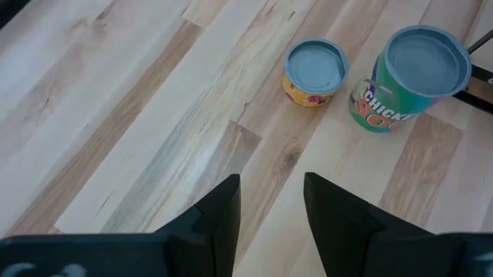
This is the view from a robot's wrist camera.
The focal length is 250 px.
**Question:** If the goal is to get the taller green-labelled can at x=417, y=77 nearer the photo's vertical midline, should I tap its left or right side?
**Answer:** Right

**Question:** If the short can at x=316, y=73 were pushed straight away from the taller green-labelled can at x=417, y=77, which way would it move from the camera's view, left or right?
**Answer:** Left

